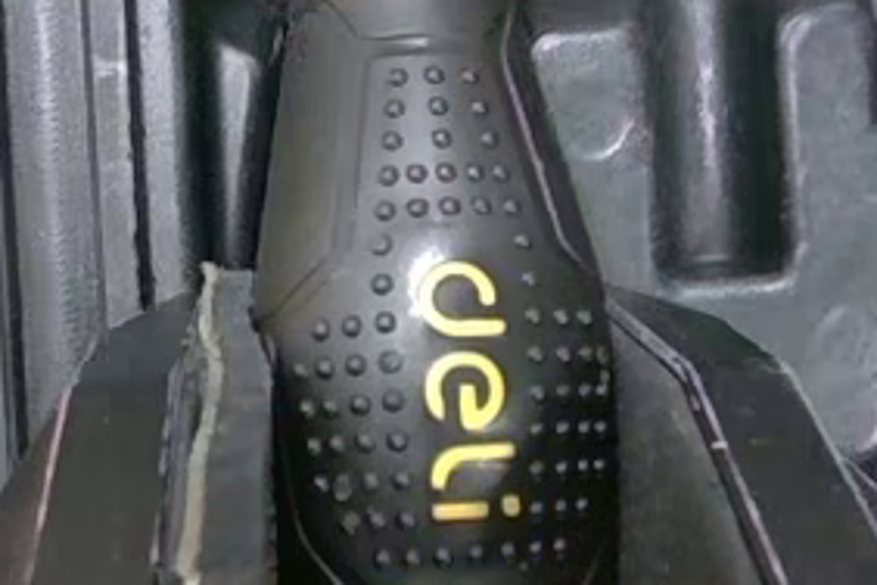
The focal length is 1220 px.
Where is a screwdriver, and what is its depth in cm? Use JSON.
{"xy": [427, 359], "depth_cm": 7.8}
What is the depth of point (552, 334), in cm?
8.0
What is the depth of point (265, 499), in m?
0.066
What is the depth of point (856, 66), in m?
0.104
